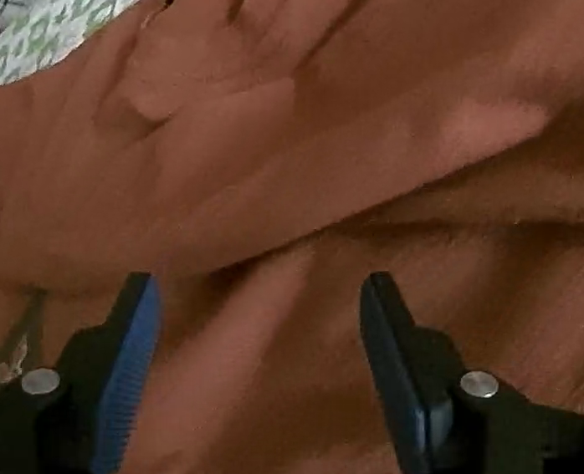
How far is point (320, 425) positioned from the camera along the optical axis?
168 millimetres

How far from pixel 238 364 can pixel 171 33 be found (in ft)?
0.617

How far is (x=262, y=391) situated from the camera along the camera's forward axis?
19.1 centimetres

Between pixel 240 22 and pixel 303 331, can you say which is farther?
pixel 240 22

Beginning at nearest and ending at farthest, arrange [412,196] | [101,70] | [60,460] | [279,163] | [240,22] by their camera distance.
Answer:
[60,460] → [412,196] → [279,163] → [240,22] → [101,70]

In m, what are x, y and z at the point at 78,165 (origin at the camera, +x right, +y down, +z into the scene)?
(-0.138, -0.043, 0.313)

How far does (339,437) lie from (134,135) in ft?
0.698

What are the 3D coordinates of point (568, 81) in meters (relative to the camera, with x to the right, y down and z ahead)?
(0.083, -0.043, 0.134)

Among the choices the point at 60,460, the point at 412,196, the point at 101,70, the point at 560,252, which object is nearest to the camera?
the point at 60,460

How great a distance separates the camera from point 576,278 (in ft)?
0.420

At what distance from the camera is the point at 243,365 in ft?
0.657

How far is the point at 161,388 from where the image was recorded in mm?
221

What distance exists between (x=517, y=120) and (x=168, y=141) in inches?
7.12

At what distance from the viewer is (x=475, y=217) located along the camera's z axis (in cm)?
15.5

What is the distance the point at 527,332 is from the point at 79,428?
0.114 metres

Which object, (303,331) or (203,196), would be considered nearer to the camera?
(303,331)

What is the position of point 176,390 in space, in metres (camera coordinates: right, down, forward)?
(-0.049, 0.068, 0.216)

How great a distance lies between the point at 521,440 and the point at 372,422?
0.291 ft

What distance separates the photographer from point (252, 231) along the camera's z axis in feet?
0.689

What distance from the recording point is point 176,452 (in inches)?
8.14

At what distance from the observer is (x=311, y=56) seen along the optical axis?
0.804ft

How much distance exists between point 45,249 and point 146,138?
90 millimetres

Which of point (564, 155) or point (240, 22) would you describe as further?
point (240, 22)
